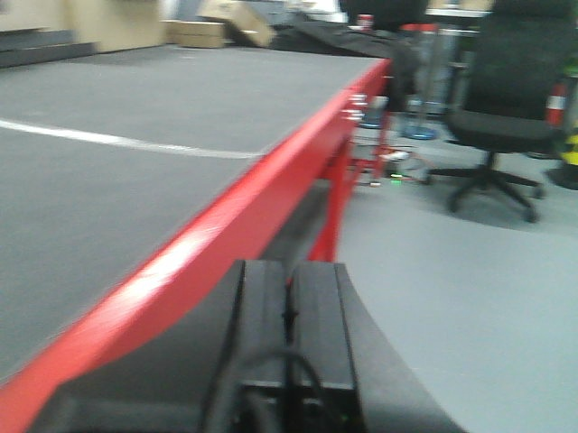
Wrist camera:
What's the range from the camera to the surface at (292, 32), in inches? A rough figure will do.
Approximately 81 inches.
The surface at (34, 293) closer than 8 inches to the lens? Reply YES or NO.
NO
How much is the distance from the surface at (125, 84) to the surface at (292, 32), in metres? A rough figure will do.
I'd say 1.15 metres.
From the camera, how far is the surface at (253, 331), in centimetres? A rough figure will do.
The surface at (253, 331) sits about 9 centimetres away.
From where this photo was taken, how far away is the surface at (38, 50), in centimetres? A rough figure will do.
The camera is 111 centimetres from the surface at (38, 50).
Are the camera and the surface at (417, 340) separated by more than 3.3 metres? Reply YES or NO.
NO
